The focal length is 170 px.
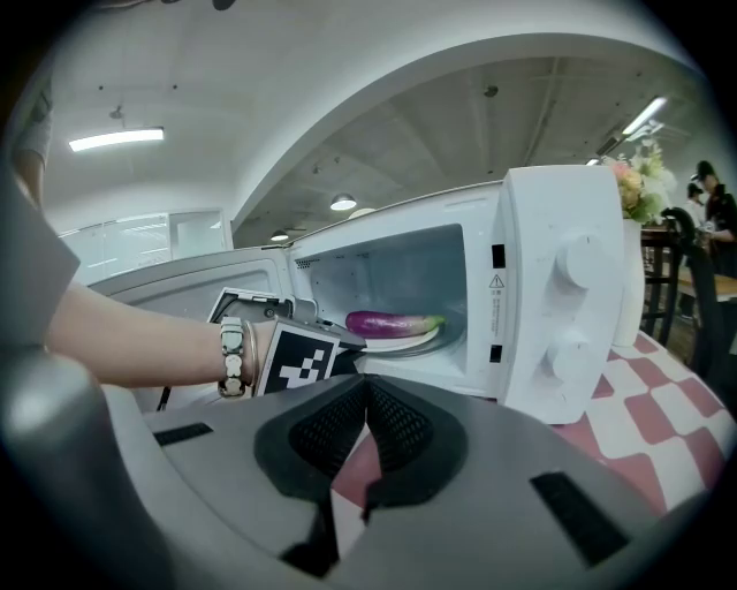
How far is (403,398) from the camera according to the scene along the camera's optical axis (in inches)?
3.00

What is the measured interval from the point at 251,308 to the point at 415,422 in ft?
0.598

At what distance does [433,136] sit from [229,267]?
3763 mm

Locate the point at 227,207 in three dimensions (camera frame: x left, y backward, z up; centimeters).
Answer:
(249.1, -238.0, 148.9)

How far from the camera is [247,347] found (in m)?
0.110

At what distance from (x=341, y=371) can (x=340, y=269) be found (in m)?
0.277

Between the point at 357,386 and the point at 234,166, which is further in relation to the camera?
the point at 234,166

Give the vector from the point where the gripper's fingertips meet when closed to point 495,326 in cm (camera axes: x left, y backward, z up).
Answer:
(-13.5, -4.4, 1.8)

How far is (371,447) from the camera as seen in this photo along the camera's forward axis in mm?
156

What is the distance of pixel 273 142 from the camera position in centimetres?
139.5

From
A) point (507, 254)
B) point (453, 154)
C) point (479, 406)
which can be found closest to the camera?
point (479, 406)

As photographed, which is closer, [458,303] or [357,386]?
[357,386]

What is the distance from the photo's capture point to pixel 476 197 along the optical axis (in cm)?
13.5

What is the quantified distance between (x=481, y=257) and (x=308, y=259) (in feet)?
0.953

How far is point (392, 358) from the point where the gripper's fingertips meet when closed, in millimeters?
161

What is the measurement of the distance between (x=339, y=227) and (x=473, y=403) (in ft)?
0.772

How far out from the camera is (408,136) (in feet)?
7.877

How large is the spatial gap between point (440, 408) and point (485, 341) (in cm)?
13.3

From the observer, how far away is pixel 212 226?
2.351 meters

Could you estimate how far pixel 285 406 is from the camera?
0.063m

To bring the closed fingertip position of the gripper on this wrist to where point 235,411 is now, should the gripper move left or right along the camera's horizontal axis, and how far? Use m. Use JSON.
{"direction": "left", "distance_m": 0.048}

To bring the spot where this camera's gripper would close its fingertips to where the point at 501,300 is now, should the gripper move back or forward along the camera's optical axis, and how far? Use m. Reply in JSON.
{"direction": "forward", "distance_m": 0.037}

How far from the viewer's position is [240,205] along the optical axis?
217.9 centimetres

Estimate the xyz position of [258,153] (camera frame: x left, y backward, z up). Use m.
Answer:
(1.378, -1.605, 1.732)

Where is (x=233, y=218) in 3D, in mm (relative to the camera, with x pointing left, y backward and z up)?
(2371, -2447, 1296)

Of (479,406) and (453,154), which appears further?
(453,154)

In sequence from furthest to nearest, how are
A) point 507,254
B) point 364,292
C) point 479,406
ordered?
point 364,292, point 507,254, point 479,406
